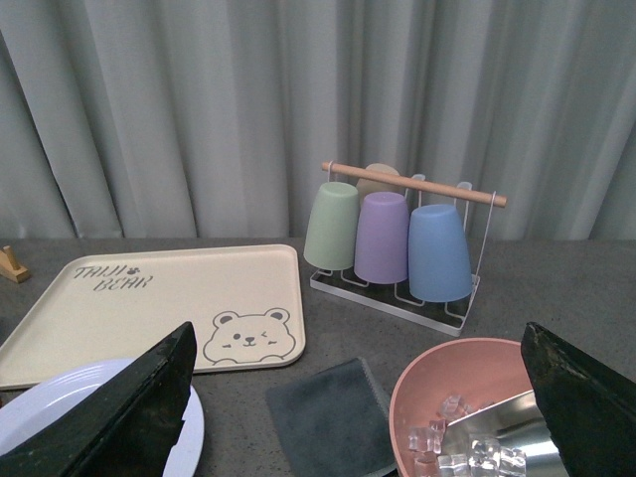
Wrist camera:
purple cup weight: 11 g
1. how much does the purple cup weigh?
11 g
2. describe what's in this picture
A dark tabletop in front of a grey curtain holds a rack of pastel cups, a cream tray with a bear drawing, a white plate, a folded dark grey cloth, and a pink bowl with a metal cup and clear ice-like cubes, with black gripper fingers at the lower edges.
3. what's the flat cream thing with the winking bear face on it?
It looks like a cream serving tray with dark edges.
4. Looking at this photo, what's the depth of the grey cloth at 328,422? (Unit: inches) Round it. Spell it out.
Sixteen inches
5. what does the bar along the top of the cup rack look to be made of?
Wood
